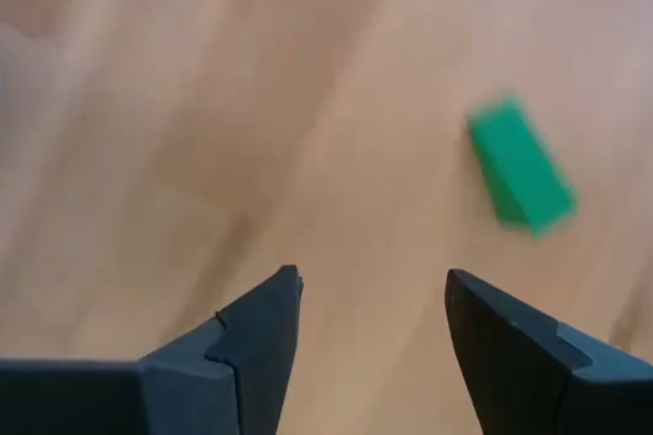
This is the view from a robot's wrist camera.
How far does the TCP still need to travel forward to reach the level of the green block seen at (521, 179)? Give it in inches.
around 3.6in
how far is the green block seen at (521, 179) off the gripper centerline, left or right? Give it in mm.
right: 78mm
